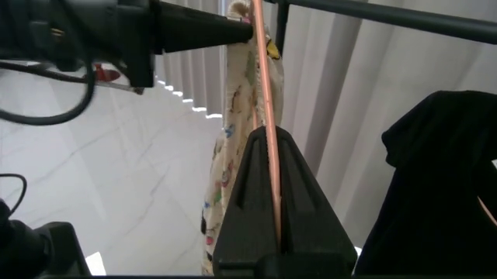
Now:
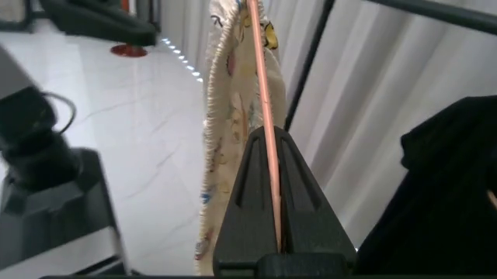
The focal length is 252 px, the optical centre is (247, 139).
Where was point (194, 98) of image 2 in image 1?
[176, 112]
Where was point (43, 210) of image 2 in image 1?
out of view
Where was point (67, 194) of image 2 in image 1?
out of view
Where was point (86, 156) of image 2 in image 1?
[56, 232]
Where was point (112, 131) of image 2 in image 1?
[99, 165]
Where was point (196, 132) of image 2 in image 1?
[184, 148]
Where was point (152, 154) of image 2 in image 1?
[144, 181]
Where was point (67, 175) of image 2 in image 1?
[38, 263]
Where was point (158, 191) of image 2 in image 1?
[156, 220]
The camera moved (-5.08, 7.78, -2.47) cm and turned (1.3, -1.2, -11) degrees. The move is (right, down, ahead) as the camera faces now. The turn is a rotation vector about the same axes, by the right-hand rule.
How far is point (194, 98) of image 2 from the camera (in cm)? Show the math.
Same point in image 1: (176, 112)
Lens distortion: small
With the camera's turn undone = (176, 112) rotated by (-1.3, 1.2, 11) degrees = (188, 105)
Parallax in y = 105 − 98 = 7 px, too small to triangulate
Depth ≈ 224.4 cm
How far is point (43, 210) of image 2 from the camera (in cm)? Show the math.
Same point in image 1: out of view, so can't triangulate
Depth ≈ 38.4 cm
